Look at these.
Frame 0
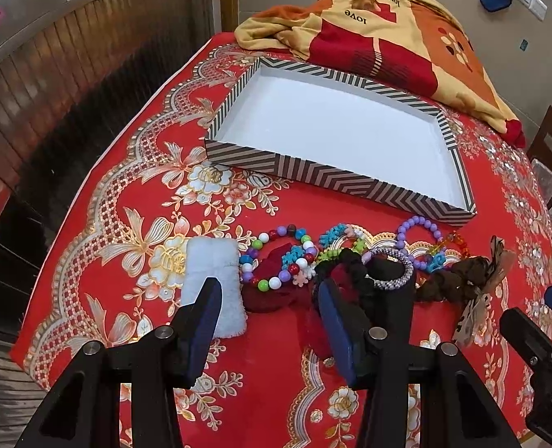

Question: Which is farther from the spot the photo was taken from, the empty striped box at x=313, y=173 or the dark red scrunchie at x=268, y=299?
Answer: empty striped box

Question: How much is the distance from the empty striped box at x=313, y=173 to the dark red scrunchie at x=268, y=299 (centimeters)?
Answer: 13.3

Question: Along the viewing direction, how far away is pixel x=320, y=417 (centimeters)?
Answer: 16.4

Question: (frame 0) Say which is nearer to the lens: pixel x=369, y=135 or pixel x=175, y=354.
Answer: pixel x=175, y=354

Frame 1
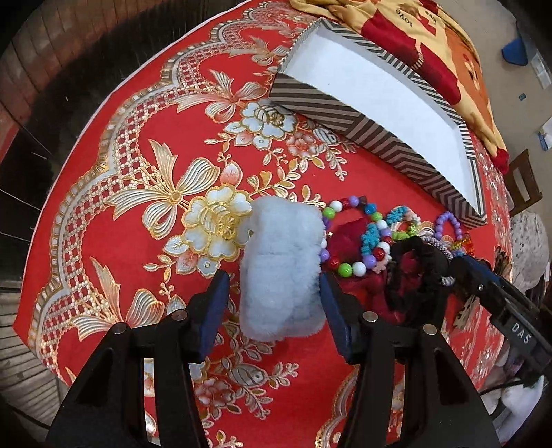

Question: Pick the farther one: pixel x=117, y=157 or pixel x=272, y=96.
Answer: pixel x=272, y=96

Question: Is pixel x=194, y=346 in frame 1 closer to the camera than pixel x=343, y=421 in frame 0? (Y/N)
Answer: Y

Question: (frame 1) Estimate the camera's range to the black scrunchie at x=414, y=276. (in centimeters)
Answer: 13.6

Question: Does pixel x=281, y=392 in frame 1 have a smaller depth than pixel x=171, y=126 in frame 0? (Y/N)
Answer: Y

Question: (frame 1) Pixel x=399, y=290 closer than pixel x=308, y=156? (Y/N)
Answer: Y

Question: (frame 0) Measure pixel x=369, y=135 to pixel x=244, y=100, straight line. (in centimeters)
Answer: 18.6

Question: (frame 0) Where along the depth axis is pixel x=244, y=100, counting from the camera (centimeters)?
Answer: 33.3

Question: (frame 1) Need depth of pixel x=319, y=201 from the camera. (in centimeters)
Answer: 16.3

